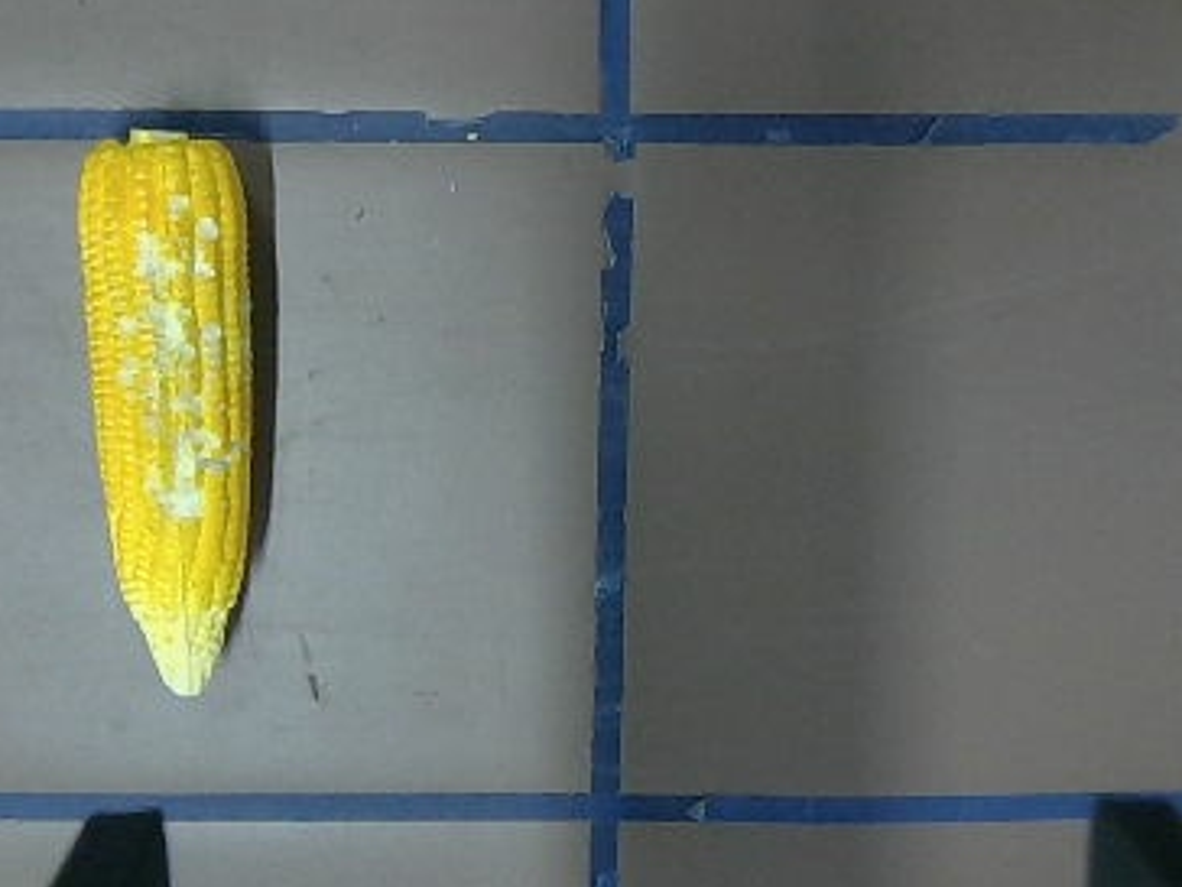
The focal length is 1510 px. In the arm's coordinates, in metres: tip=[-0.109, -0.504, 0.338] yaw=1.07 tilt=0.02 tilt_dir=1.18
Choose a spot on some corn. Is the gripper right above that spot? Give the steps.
Corn: at (160, 199)
Where the gripper would land: (526, 358)
Gap right in the picture: about -0.110 m
Gap up in the picture: about 0.057 m
Picture right, in the arm's axes = (cos(yaw), sin(yaw)) = (cos(1.07), sin(1.07)) = (0.480, 0.877)
Picture up, in the arm's axes = (-sin(yaw), cos(yaw)) = (-0.877, 0.480)
Move = gap right * picture right + gap up * picture up = -0.110 * (0.480, 0.877) + 0.057 * (-0.877, 0.480) = (-0.103, -0.069) m
Goal = tip + move = (-0.109, -0.504) + (-0.103, -0.069) = (-0.212, -0.573) m
Distance to move = sqrt((-0.103)^2 + (-0.069)^2) = 0.124 m
Lined up (within 0.02 m)? 0.124 >= 0.02, so no
